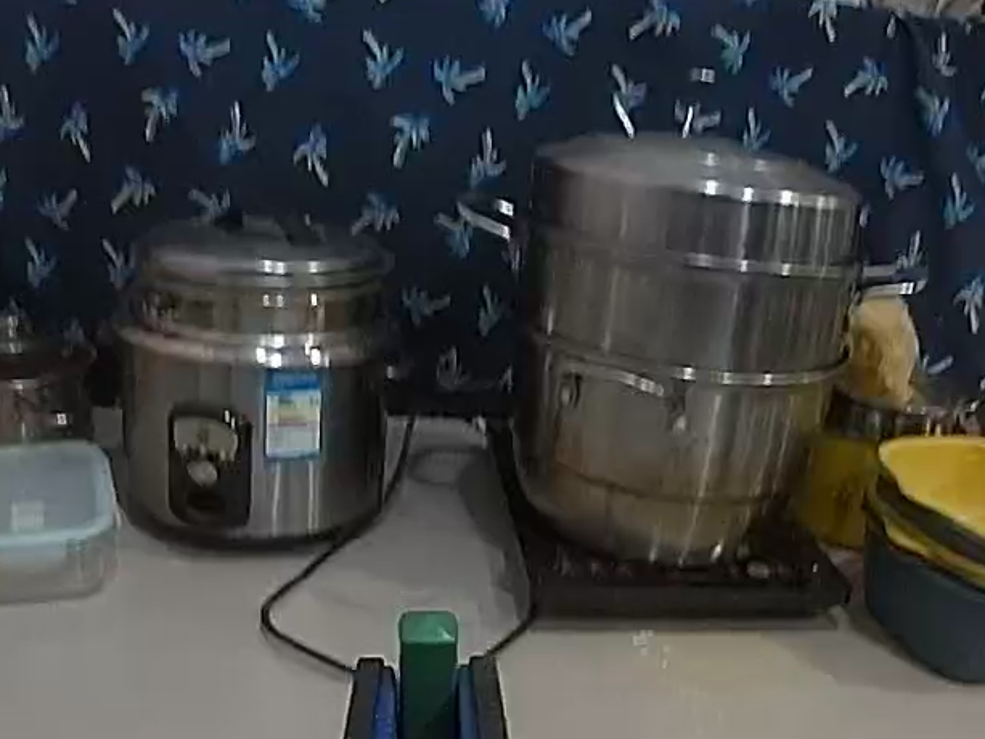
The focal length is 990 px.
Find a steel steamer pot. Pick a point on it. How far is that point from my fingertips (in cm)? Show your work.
Where the fingertips would meet: pixel (423, 684), depth ≈ 13.1 cm
Steel steamer pot: pixel (257, 338), depth ≈ 78.6 cm
Ahead = object depth − fingertip depth = 78.6 − 13.1 = 65.5 cm
Right of the fingertips ≈ -13.4 cm
Down from the fingertips ≈ -10.6 cm
Distance = √(ahead² + right² + down²) = √(65.5² + (-13.4)² + (-10.6)²) = 67.7 cm
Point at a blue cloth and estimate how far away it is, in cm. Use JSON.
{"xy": [7, 127], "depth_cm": 98.7}
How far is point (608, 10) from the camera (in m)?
0.963
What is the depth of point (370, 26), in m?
0.958
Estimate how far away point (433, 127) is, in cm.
99.8
